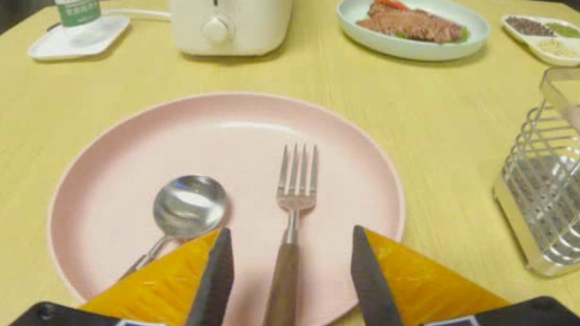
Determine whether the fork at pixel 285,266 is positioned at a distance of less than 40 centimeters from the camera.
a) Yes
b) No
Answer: a
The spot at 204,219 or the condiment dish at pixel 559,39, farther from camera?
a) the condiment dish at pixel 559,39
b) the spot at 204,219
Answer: a
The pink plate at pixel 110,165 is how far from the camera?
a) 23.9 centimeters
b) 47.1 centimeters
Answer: a
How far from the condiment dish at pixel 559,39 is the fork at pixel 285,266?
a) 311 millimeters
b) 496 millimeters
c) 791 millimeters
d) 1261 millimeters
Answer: b
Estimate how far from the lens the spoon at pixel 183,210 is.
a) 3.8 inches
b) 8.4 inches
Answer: b
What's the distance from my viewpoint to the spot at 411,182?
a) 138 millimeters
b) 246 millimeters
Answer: b
